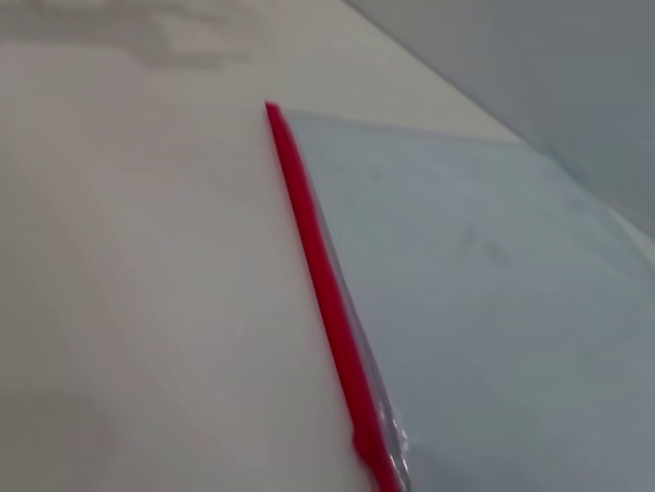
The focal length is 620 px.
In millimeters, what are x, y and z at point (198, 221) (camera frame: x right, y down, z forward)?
(-62, -12, 283)

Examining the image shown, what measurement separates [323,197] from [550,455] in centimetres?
16.2

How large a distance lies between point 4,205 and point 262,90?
0.586ft

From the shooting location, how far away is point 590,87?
0.41m

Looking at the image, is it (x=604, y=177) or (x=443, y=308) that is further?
(x=604, y=177)

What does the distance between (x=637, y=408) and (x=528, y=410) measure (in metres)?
0.06

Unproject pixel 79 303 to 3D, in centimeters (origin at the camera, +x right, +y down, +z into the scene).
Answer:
(-9.4, 2.1, 23.1)

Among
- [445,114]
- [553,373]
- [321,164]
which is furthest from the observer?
[445,114]

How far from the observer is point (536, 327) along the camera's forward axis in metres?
0.30

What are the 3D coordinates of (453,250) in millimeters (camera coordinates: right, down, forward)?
(63, 2, 327)

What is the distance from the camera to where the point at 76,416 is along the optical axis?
7.88 inches

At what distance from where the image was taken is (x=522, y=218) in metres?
0.37

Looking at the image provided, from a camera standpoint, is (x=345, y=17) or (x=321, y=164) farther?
(x=345, y=17)

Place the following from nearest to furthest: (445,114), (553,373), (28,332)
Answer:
(28,332), (553,373), (445,114)

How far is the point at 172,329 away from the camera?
0.24 m

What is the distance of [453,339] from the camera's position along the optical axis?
0.28 metres

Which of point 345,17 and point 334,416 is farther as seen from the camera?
point 345,17

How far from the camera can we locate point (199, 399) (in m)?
0.22

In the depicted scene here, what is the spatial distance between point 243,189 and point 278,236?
0.116ft

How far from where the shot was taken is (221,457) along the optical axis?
205 mm

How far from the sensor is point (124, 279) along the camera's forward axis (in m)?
0.25

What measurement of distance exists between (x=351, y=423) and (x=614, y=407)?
128 mm

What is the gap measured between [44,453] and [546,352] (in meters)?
0.21
